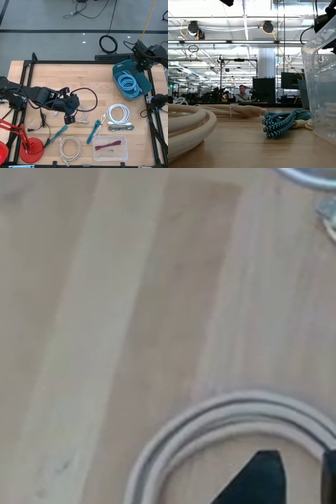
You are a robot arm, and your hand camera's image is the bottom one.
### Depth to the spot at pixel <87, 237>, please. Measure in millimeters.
402

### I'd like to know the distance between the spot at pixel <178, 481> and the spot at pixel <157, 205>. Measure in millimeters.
174

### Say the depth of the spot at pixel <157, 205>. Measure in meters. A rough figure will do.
0.40

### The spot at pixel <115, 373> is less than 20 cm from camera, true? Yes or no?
No

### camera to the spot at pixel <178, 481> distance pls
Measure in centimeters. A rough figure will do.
34

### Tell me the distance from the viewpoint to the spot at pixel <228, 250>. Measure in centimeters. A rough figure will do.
38

